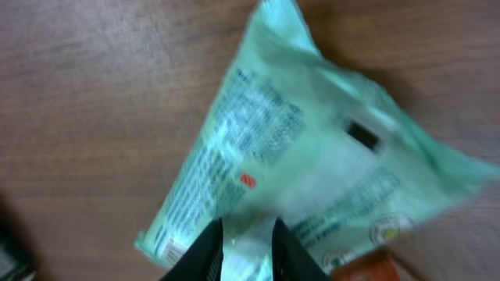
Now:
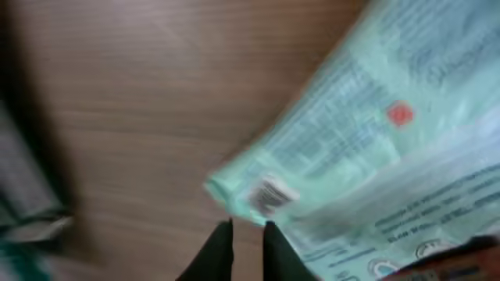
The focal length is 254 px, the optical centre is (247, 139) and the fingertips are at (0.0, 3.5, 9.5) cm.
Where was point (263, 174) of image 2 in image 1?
[167, 235]
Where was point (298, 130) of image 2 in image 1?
[182, 199]
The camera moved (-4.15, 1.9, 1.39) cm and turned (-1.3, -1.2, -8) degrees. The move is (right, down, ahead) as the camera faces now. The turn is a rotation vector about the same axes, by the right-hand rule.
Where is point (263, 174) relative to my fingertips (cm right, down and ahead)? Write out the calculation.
Same point in image 1: (167, 235)
Lens distortion: small
Corrected for the turn = (167, 235) rotated by (1.3, 1.2, 8) degrees = (161, 216)
Disparity in x = 161 − 263 = -102 px
Pixels from centre = 161 − 247 = -86 px
Depth = (focal length × move right − pixels from centre × move ahead) ÷ disparity = (254 × (-4.15) − (-86) × 1.39) ÷ (-102) = (-1054.1 − (-119.54)) ÷ (-102) = -934.56 ÷ (-102) = 9.2 cm
Right of the camera = (x − centre x) × depth ÷ focal length = (263 − 247) × 9.2 ÷ 254 = 0.6 cm
Down from the camera = (y − centre y) × depth ÷ focal length = (174 − 139) × 9.2 ÷ 254 = 1.3 cm
From the fingertips = (right, down, depth) − fingertips = (0.6, 1.3, 9.2) − (0.0, 3.5, 9.5) = (0.6, -2.2, -0.3) cm
If I closed now, would that point be between the fingertips? no
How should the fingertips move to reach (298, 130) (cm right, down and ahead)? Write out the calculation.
Same point in image 1: (182, 199)
Lens distortion: small
Corrected for the turn = (182, 199) rotated by (1.3, 1.2, 8) degrees = (181, 184)
Disparity in x = 181 − 298 = -117 px
Pixels from centre = 181 − 247 = -66 px
Depth = (focal length × move right − pixels from centre × move ahead) ÷ disparity = (254 × (-4.15) − (-66) × 1.39) ÷ (-117) = (-1054.1 − (-91.74)) ÷ (-117) = -962.36 ÷ (-117) = 8.2 cm
Right of the camera = (x − centre x) × depth ÷ focal length = (298 − 247) × 8.2 ÷ 254 = 1.6 cm
Down from the camera = (y − centre y) × depth ÷ focal length = (130 − 139) × 8.2 ÷ 254 = -0.3 cm
From the fingertips = (right, down, depth) − fingertips = (1.6, -0.3, 8.2) − (0.0, 3.5, 9.5) = (1.6, -3.8, -1.3) cm
If I closed now, would that point be between the fingertips? no
